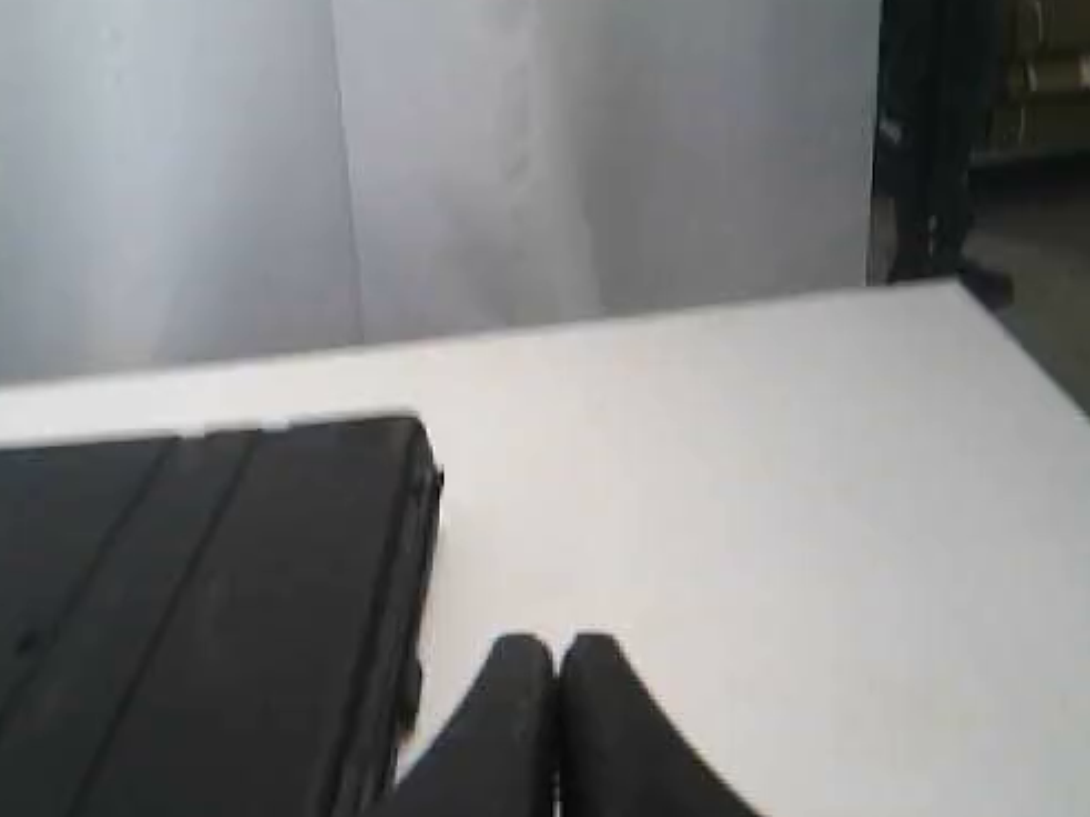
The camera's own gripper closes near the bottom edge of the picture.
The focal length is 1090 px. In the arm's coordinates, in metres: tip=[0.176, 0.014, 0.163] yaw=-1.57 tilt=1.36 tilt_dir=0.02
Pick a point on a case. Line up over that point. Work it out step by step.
Case: at (123, 696)
Spot straight below the gripper: below the picture
Gap right in the picture ≈ -0.145 m
Gap up in the picture ≈ 0.174 m
Picture right, in the arm's axes = (cos(yaw), sin(yaw)) = (cos(-1.57), sin(-1.57)) = (0.001, -1.000)
Picture up, in the arm's axes = (-sin(yaw), cos(yaw)) = (1.000, 0.001)
Move = gap right × picture right + gap up × picture up = -0.145 × (0.001, -1.000) + 0.174 × (1.000, 0.001) = (0.174, 0.145) m
Goal = tip + move = (0.176, 0.014) + (0.174, 0.145) = (0.350, 0.159) m
Distance to move = √(0.174² + 0.145²) = 0.226 m
Lined up to begin with (within 0.02 m)? 0.226 ≥ 0.02, so no
